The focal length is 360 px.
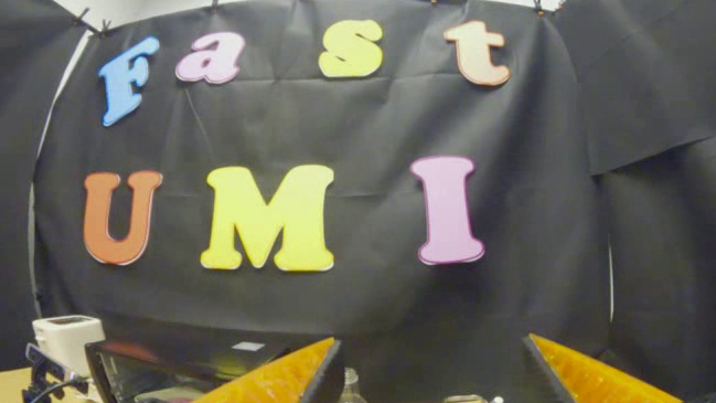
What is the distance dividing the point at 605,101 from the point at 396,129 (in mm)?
615

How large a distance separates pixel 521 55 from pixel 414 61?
354mm

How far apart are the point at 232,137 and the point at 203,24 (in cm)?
56.2

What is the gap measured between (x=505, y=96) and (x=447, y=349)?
2.670 ft

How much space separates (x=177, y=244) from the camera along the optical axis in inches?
34.53

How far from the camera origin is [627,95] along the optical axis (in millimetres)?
703

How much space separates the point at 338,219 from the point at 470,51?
0.713 m

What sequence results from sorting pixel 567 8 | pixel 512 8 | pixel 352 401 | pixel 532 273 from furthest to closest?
pixel 512 8, pixel 567 8, pixel 532 273, pixel 352 401

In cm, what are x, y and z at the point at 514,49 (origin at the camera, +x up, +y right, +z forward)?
(57.8, 49.2, 98.9)

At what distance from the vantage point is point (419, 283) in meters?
0.830

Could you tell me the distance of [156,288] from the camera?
0.841 meters

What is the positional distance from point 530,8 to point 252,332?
153.3cm

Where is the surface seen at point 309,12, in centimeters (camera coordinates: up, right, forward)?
(73.3, -19.9, 106.9)

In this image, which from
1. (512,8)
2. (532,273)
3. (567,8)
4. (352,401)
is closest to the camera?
(352,401)

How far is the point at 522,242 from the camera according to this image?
84.5 cm

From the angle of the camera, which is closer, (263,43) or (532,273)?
(532,273)

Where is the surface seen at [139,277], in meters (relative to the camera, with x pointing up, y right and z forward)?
(-0.233, -0.628, 0.845)

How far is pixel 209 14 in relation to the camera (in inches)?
42.09

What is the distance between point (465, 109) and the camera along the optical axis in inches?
37.44

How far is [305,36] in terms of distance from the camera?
3.412 feet

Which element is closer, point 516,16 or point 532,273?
point 532,273

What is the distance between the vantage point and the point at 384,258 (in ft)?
2.797

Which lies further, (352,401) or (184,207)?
(184,207)
